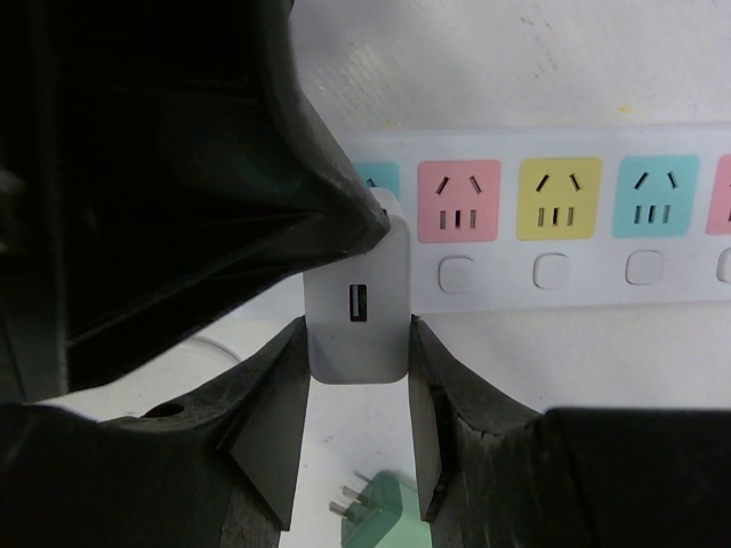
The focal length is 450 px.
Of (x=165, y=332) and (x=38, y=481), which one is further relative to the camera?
(x=165, y=332)

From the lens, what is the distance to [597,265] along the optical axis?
7.72 inches

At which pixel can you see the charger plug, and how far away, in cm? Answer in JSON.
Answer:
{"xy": [356, 291], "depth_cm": 13.3}

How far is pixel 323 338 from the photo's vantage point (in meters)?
0.136

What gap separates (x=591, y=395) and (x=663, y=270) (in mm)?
87

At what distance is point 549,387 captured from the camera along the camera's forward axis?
24.7 cm

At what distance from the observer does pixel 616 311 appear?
0.771ft

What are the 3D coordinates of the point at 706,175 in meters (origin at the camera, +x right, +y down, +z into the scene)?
(0.139, -0.040, 0.186)

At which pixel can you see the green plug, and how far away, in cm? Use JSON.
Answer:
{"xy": [371, 508], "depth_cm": 24.2}

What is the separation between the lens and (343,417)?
0.808 ft

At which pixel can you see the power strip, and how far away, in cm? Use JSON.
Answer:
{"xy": [594, 285], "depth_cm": 19.9}

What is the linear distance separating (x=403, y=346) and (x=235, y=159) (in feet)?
0.291

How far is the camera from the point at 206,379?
23.6cm

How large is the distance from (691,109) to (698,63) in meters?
0.019

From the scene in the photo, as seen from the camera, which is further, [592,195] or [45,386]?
[592,195]

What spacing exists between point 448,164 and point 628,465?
0.160 m

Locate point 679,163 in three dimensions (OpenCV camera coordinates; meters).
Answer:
(0.126, -0.045, 0.184)

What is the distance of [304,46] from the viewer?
19.2 centimetres

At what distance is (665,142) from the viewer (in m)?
0.182

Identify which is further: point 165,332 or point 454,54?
point 454,54
